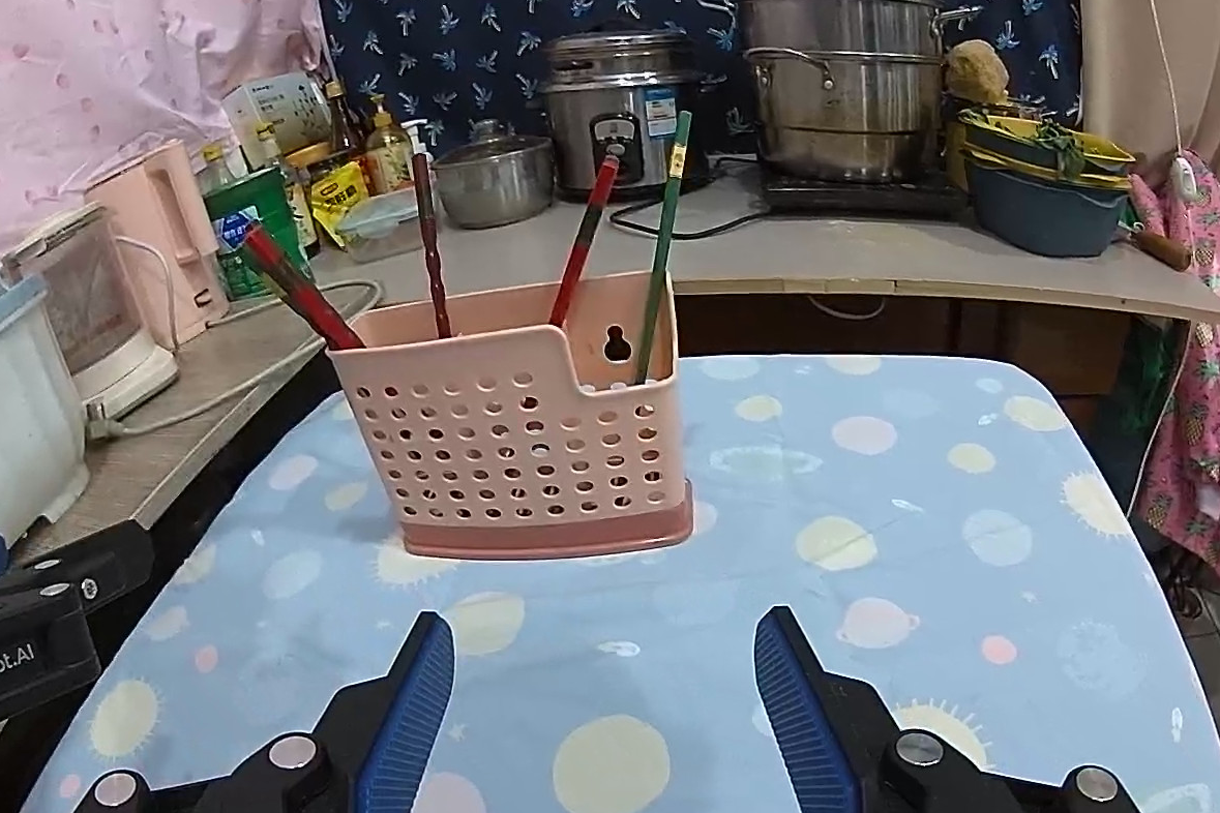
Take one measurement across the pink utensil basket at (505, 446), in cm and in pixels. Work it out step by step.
Physical size ~ 16.0 cm
Edge pixels: (497, 289), (530, 557)
Size in pixels = sqrt((530 - 497)**2 + (557 - 289)**2) = 270 px
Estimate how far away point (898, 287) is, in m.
0.579
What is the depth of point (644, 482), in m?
0.355
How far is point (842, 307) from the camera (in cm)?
67.5
